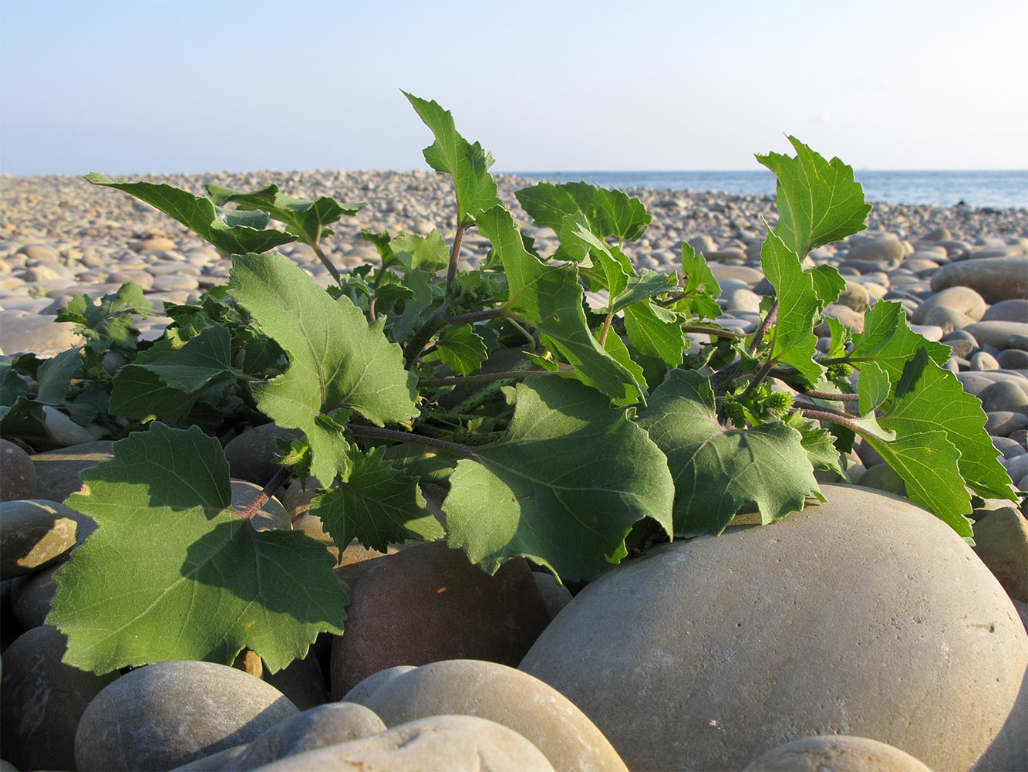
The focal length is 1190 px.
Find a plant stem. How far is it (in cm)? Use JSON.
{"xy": [494, 377], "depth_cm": 57.0}
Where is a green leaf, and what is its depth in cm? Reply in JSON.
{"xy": [186, 567], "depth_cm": 49.1}
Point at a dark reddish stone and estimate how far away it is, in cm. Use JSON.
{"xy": [436, 614], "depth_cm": 52.6}
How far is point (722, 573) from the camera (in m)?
0.507
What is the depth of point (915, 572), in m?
0.502
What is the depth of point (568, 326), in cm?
50.9
